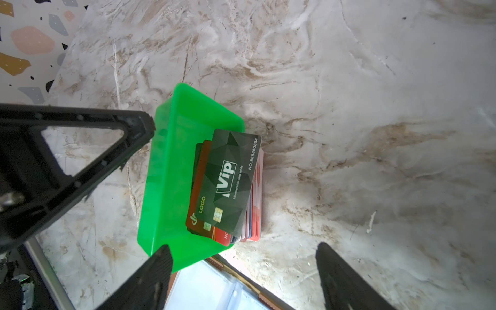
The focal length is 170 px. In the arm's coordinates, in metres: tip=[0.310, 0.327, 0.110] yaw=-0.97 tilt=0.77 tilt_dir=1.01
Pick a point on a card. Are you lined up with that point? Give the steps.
Card: pixel (231, 164)
Spot straight below the gripper: (275, 226)
Error right in the picture ≈ -0.028 m
Error up in the picture ≈ 0.055 m
Picture right, in the arm's axes = (cos(yaw), sin(yaw)) = (cos(-0.97), sin(-0.97)) = (0.565, -0.825)
Picture up, in the arm's axes = (-sin(yaw), cos(yaw)) = (0.825, 0.565)
Move = error right * picture right + error up * picture up = -0.028 * (0.565, -0.825) + 0.055 * (0.825, 0.565) = (0.030, 0.054) m
New position = tip + move = (0.310, 0.327) + (0.030, 0.054) = (0.340, 0.381) m
Distance to move = sqrt(0.030^2 + 0.054^2) = 0.062 m
Lined up (within 0.02 m)? 0.062 >= 0.02, so no
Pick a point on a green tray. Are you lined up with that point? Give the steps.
Green tray: pixel (190, 115)
Spot straight below the gripper: (275, 226)
Error right in the picture ≈ -0.061 m
Error up in the picture ≈ 0.096 m
Picture right, in the arm's axes = (cos(yaw), sin(yaw)) = (cos(-0.97), sin(-0.97)) = (0.565, -0.825)
Picture up, in the arm's axes = (-sin(yaw), cos(yaw)) = (0.825, 0.565)
Move = error right * picture right + error up * picture up = -0.061 * (0.565, -0.825) + 0.096 * (0.825, 0.565) = (0.045, 0.105) m
New position = tip + move = (0.310, 0.327) + (0.045, 0.105) = (0.355, 0.432) m
Distance to move = sqrt(0.045^2 + 0.105^2) = 0.114 m
Lined up (within 0.02 m)? 0.114 >= 0.02, so no
